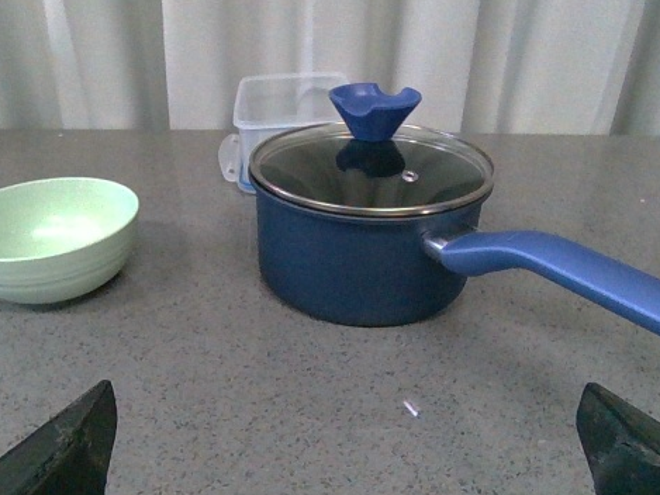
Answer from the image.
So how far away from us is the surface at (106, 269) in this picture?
Its depth is about 0.38 metres.
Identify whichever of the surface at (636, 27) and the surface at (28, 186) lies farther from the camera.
Looks like the surface at (636, 27).
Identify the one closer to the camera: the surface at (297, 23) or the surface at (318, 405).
The surface at (318, 405) is the nearer one.
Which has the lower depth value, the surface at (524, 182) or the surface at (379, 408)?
That's the surface at (379, 408).
